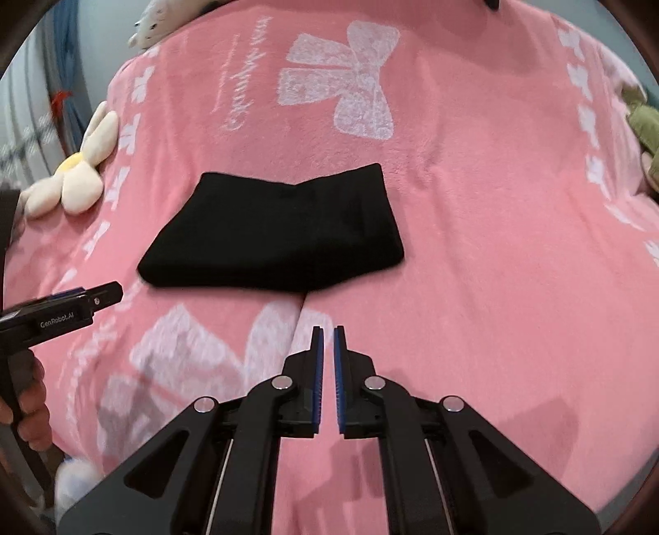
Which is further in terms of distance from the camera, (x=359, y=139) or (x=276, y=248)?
(x=359, y=139)

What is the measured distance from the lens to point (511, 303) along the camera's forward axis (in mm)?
175

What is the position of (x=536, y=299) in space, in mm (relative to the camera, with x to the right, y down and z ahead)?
(183, 28, 170)

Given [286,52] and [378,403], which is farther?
[286,52]

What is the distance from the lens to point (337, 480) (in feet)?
0.381

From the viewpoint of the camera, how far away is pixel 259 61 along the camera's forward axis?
0.368m

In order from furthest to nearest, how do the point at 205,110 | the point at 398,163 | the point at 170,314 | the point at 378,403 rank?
the point at 205,110, the point at 398,163, the point at 170,314, the point at 378,403

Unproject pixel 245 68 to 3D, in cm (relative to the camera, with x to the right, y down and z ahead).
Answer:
(-17.2, -40.7, 37.4)

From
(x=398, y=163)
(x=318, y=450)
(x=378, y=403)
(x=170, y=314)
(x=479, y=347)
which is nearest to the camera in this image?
(x=378, y=403)

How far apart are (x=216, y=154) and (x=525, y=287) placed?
507mm

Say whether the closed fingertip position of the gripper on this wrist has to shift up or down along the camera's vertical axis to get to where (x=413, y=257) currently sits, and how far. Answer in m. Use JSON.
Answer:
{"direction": "up", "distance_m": 0.047}

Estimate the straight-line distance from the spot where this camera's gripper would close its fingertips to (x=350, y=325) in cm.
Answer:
8.3

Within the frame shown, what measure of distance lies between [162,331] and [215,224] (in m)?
0.148

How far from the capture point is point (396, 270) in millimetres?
237

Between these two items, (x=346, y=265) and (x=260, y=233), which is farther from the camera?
(x=260, y=233)

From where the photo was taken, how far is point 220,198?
0.336m

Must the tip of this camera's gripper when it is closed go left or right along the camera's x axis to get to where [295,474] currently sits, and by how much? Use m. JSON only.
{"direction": "left", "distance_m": 0.023}

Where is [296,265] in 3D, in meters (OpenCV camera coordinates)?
(-0.034, -0.003, 0.253)

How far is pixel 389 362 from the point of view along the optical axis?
0.578 feet

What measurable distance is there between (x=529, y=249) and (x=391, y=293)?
6.58 inches

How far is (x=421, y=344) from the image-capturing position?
178mm

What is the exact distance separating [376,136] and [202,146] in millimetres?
332

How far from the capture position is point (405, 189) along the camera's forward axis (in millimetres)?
327

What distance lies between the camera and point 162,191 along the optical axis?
16.28 inches

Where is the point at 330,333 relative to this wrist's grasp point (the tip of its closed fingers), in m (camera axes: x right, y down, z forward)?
(-0.001, 0.019, 0.083)

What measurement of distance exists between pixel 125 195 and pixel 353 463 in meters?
0.676

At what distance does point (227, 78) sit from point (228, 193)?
0.288 metres
